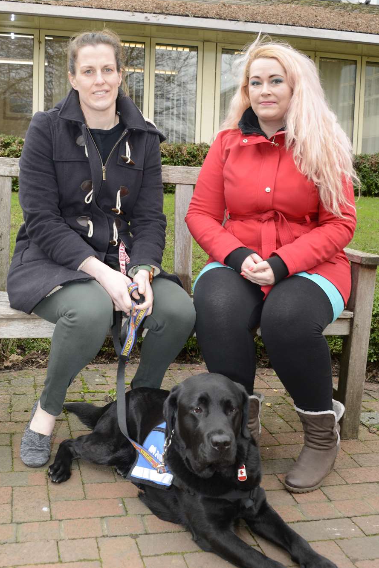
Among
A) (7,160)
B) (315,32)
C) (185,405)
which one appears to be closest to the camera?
(185,405)

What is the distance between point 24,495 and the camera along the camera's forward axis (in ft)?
9.21

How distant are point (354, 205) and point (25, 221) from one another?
5.47 ft

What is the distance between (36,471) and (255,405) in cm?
109

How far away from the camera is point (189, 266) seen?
3966 mm

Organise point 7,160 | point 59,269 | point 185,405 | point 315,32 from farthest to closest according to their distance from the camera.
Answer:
point 315,32
point 7,160
point 59,269
point 185,405

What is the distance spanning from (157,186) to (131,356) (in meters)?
1.58

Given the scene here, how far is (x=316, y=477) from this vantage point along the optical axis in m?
2.98

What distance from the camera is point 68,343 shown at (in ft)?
9.55

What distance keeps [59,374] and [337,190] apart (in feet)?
5.24

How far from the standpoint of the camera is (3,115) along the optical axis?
13.6m

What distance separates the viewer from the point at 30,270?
123 inches

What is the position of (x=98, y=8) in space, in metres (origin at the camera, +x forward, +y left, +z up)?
(12.76, 1.79, 5.41)

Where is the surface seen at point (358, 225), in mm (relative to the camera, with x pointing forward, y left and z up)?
(8853, -2319, 805)

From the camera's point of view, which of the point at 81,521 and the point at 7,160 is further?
the point at 7,160

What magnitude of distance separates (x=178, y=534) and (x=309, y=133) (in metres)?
1.93

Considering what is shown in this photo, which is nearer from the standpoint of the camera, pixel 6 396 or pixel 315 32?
pixel 6 396

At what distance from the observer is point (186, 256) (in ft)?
13.0

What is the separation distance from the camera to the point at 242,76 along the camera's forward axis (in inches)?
132

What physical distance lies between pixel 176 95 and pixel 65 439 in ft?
40.3

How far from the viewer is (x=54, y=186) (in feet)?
10.4

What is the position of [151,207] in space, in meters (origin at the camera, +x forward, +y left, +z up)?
(3.42, 0.20, 0.40)
